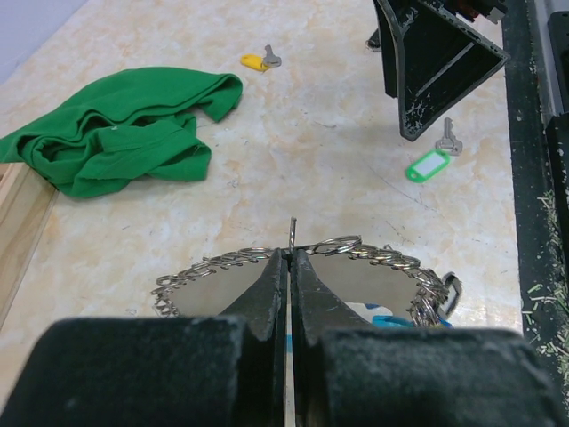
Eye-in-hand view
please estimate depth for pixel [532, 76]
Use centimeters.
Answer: 40.9 cm
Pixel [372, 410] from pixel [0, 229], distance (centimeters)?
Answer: 39.8 cm
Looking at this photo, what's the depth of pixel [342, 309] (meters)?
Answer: 0.085 m
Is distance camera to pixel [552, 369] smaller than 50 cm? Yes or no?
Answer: yes
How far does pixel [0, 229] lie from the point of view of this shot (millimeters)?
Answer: 318 mm
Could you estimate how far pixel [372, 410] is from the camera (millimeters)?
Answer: 29 mm
